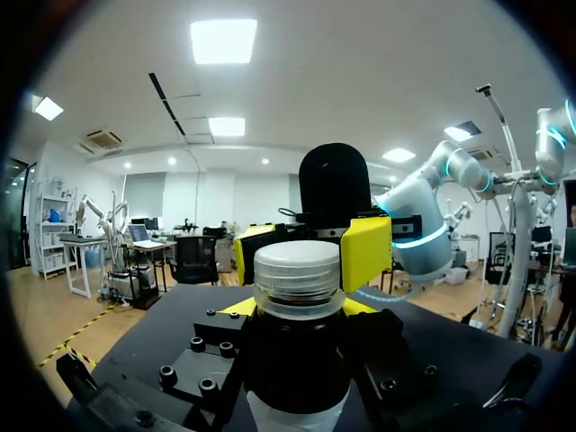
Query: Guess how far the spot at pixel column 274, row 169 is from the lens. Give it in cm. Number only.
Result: 414.7
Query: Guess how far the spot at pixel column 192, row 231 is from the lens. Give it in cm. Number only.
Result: 345.8
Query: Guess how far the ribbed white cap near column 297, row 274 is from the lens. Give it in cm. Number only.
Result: 7.4
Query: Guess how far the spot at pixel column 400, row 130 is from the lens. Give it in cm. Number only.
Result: 239.8
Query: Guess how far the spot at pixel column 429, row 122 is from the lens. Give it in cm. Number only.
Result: 198.9
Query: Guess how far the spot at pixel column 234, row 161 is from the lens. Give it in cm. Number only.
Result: 354.2
